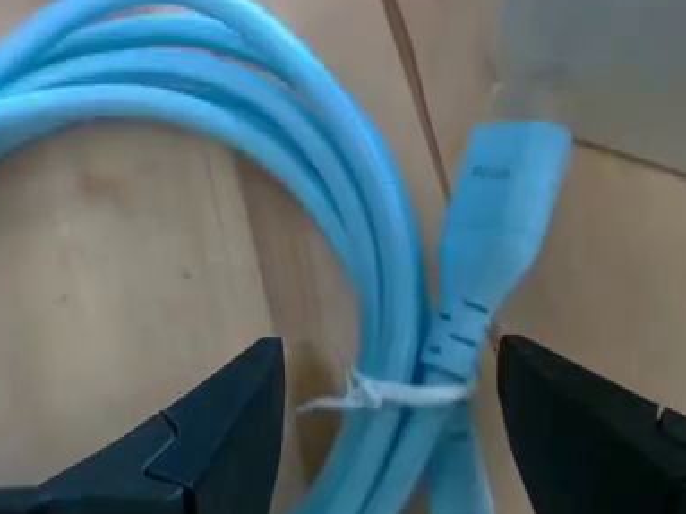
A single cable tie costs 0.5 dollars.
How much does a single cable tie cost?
0.5 dollars
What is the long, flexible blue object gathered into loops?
A coiled cable or cord
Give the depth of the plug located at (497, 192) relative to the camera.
~10.2 cm.
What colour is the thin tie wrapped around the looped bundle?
The tie is white.
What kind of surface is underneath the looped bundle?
A wooden-looking surface
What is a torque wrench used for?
A torque wrench is used to tighten nuts and bolts to a set torque.
